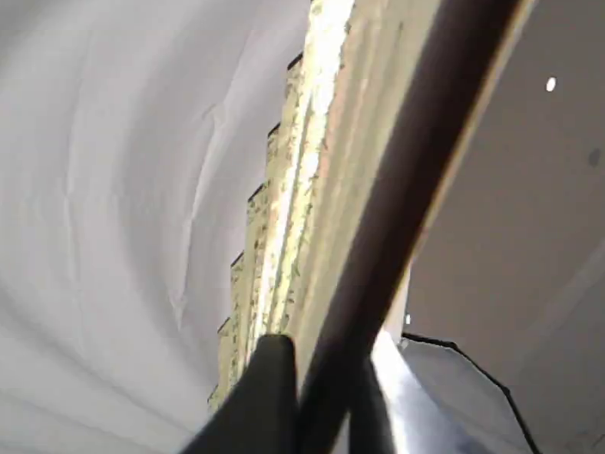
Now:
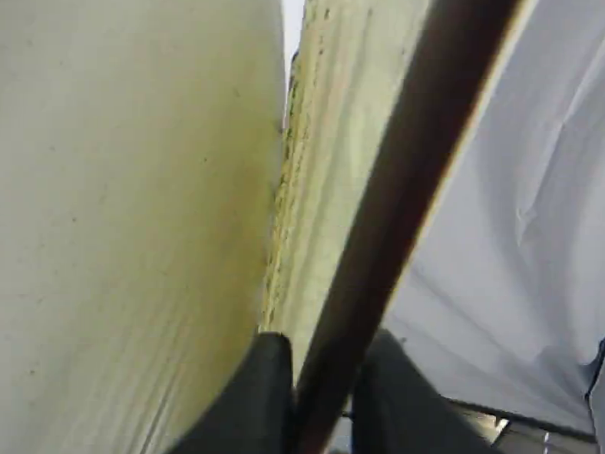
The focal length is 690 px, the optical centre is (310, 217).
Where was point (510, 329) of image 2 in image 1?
[187, 411]
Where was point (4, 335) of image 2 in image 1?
out of view
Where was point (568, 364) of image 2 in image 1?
hidden
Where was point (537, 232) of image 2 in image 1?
[192, 315]
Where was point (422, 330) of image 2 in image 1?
[103, 428]
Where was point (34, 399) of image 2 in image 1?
out of view
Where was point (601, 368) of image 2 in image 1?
hidden
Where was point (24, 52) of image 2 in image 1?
out of view
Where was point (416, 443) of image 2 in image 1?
on the gripper
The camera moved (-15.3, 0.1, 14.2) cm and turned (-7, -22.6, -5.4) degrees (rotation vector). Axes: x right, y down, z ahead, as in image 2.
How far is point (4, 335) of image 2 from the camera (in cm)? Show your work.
Same point in image 1: out of view, so can't triangulate
Estimated depth ≈ 14.4 cm
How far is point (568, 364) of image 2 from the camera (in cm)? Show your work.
Same point in image 1: hidden, so can't triangulate
Estimated depth ≈ 222.9 cm
